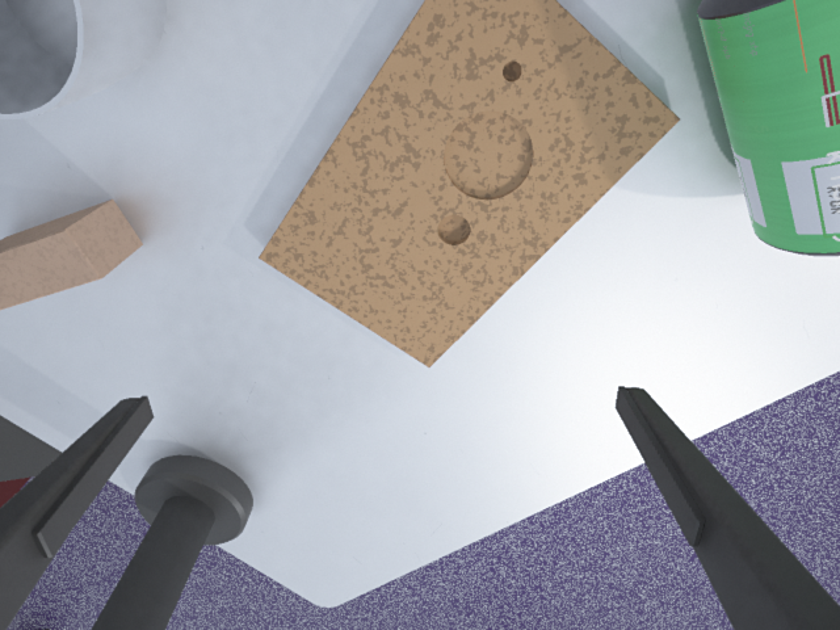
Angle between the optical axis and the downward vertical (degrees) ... 33 degrees
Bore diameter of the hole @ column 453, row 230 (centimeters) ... 1.7 cm
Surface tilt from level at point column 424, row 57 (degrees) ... 0 degrees
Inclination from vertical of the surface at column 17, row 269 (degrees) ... 90 degrees
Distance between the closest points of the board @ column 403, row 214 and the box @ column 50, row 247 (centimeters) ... 7.4 cm
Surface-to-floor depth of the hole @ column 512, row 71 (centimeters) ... 0.5 cm
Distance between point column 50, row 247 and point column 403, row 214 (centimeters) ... 18.1 cm
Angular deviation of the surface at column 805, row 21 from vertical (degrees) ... 58 degrees
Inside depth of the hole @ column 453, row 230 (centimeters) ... 0.5 cm
